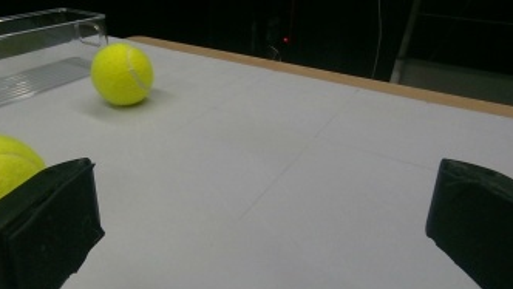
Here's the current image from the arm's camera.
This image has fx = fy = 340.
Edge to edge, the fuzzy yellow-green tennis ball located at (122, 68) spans 6.3 cm.
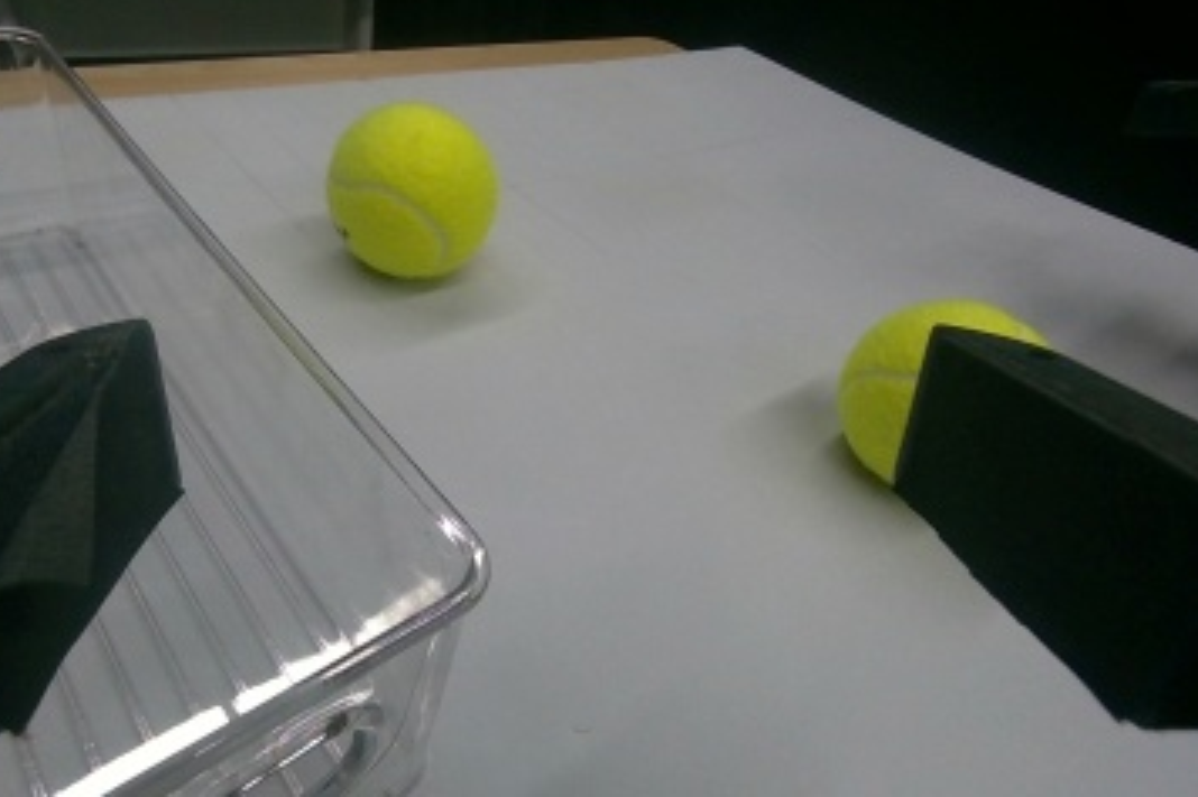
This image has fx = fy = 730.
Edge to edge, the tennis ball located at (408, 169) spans 6.3 cm.
